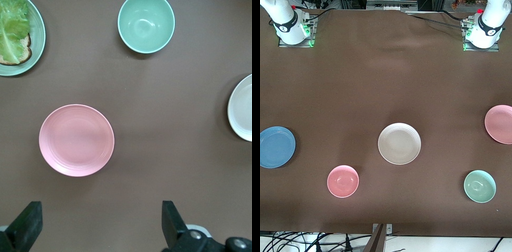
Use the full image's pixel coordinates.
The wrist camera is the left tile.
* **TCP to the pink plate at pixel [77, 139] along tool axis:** 39.9cm
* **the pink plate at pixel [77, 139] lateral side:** Left
